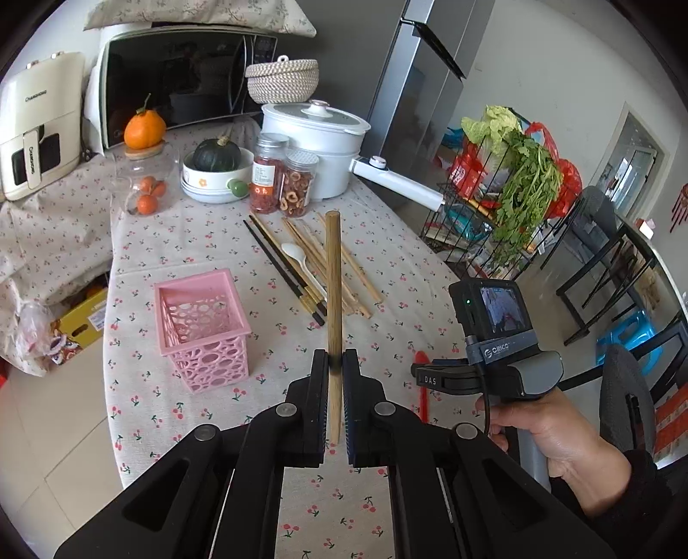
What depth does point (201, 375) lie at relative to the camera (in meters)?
0.218

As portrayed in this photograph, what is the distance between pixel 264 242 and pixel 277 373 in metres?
0.233

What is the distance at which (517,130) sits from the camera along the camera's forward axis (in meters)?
0.364

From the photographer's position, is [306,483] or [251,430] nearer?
[251,430]

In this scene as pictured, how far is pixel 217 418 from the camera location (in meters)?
0.229

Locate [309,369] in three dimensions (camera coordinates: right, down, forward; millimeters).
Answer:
(-31, 93, 299)

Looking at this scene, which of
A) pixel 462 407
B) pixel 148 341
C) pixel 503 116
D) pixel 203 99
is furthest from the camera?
pixel 203 99

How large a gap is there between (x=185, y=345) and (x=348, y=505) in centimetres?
21.3

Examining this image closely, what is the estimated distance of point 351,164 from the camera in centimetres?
51.3

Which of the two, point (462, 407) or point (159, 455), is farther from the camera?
point (462, 407)

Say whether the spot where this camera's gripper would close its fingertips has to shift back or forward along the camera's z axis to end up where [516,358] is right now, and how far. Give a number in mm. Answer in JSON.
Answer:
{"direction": "forward", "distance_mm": 55}

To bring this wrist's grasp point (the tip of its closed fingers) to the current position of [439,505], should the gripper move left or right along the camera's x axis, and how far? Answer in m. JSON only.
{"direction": "right", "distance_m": 0.022}

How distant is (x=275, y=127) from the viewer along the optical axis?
427mm

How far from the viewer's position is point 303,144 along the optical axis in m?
0.434

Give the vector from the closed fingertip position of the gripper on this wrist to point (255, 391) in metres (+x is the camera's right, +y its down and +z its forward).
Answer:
(-0.087, 0.075, 0.131)

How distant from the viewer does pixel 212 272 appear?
23.1 cm

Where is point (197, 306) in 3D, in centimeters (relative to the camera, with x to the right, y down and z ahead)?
(-14.0, 1.6, 24.1)

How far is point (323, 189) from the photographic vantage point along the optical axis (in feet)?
1.719

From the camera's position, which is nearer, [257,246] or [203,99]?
[257,246]

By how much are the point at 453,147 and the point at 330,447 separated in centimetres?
290.6

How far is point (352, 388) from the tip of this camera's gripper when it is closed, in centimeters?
4.4

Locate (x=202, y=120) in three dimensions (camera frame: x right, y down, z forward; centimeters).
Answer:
(-33.1, -41.9, 49.2)

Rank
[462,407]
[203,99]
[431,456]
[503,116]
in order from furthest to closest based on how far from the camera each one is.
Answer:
1. [203,99]
2. [503,116]
3. [462,407]
4. [431,456]

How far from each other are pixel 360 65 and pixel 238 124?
1.324 ft

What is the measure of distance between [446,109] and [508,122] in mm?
853

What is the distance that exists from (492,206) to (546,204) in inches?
6.16

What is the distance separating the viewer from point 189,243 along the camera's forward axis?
0.381 meters
